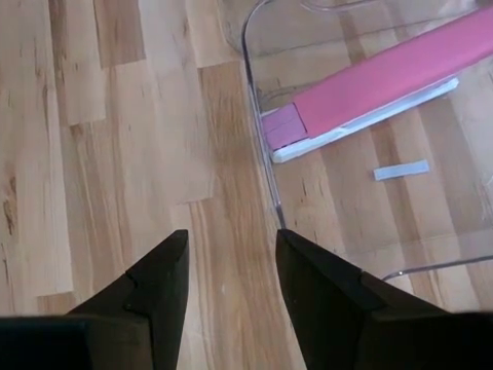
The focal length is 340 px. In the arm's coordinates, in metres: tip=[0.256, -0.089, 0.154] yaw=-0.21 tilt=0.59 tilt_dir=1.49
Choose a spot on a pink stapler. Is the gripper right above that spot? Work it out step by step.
Pink stapler: pixel (408, 75)
Where the gripper would land: (236, 255)
Error right in the image: about 0.112 m
Error up in the image: about 0.111 m
Image right, in the arm's axes = (cos(yaw), sin(yaw)) = (cos(-0.21), sin(-0.21)) = (0.978, -0.208)
Image up, in the arm's axes = (-sin(yaw), cos(yaw)) = (0.208, 0.978)
Move = error right * image right + error up * image up = 0.112 * (0.978, -0.208) + 0.111 * (0.208, 0.978) = (0.133, 0.085) m
Target = tip + move = (0.256, -0.089) + (0.133, 0.085) = (0.389, -0.004) m
Length of the move = sqrt(0.133^2 + 0.085^2) = 0.158 m
Lined up (within 0.02 m)? 0.158 >= 0.02, so no
